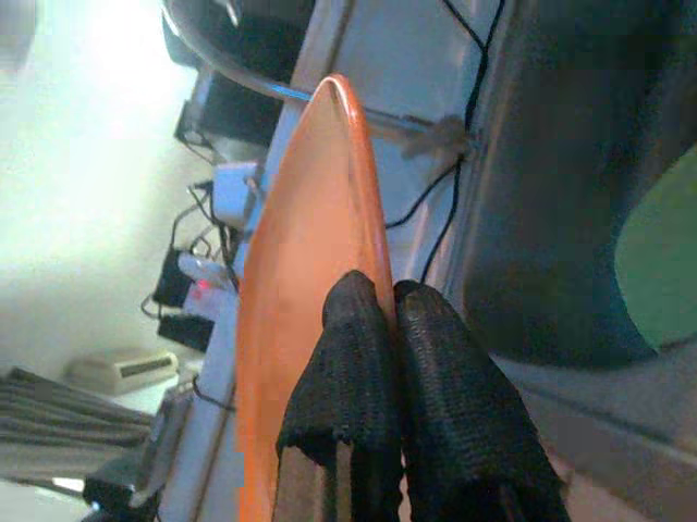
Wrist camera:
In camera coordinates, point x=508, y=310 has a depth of 43 centimeters.
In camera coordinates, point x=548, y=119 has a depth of 48 centimeters.
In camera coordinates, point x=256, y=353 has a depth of 26 centimeters.
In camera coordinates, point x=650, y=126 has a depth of 46 centimeters.
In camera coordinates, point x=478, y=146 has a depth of 51 centimeters.
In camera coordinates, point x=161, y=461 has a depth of 50 centimeters.
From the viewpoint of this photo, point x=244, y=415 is 26 centimeters away.
